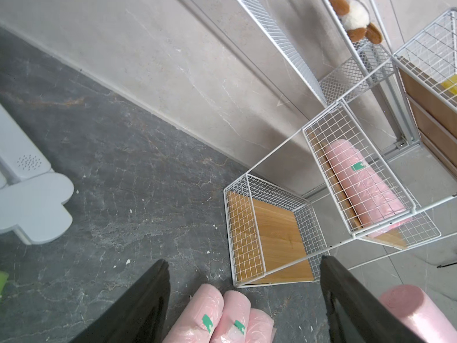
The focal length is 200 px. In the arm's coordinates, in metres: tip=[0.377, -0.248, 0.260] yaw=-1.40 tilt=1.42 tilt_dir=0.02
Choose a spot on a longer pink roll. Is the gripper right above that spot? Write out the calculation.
Longer pink roll: pixel (373, 200)
Spot straight below the gripper: below the image
Error right in the image ≈ 0.189 m
Error up in the image ≈ 0.126 m
Image right, in the arm's axes = (cos(yaw), sin(yaw)) = (cos(-1.40), sin(-1.40)) = (0.170, -0.985)
Image up, in the arm's axes = (-sin(yaw), cos(yaw)) = (0.985, 0.170)
Move = error right × image right + error up × image up = 0.189 × (0.170, -0.985) + 0.126 × (0.985, 0.170) = (0.156, -0.165) m
Goal = tip + move = (0.377, -0.248) + (0.156, -0.165) = (0.533, -0.413) m
Distance to move = √(0.156² + (-0.165)²) = 0.227 m
Lined up (within 0.02 m)? 0.227 ≥ 0.02, so no
